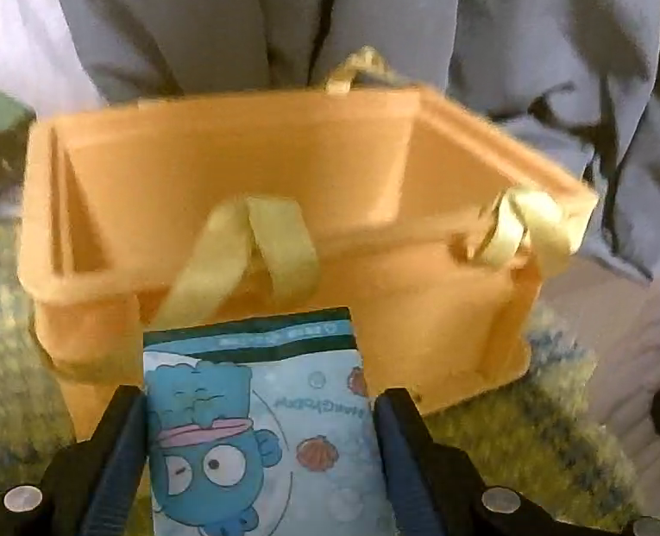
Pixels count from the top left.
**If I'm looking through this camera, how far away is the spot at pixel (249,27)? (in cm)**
36.5 centimetres

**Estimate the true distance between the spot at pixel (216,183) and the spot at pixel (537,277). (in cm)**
21.9 centimetres

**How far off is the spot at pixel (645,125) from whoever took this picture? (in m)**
0.463 metres

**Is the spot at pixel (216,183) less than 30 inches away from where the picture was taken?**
yes

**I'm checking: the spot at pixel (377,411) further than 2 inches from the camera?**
yes

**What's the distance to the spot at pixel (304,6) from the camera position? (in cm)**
37.9 centimetres

